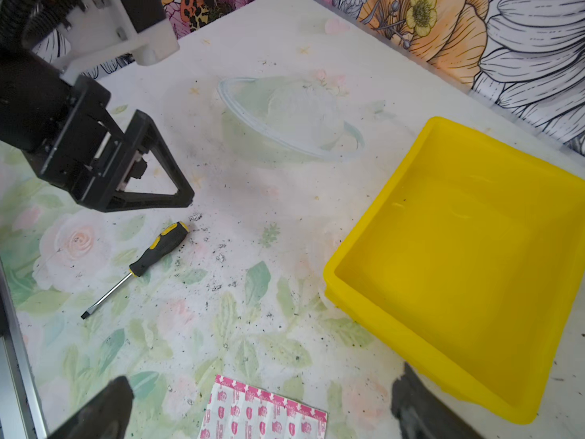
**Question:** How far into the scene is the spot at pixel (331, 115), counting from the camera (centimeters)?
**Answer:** about 44.7 centimeters

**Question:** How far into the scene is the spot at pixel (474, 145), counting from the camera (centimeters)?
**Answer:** about 33.1 centimeters

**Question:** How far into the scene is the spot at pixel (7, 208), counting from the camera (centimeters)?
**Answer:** about 35.1 centimeters

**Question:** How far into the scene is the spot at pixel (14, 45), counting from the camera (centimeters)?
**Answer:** about 13.5 centimeters

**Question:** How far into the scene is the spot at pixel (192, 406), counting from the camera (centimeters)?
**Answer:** about 25.3 centimeters

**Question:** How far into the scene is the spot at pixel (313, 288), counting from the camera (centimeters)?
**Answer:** about 31.5 centimeters

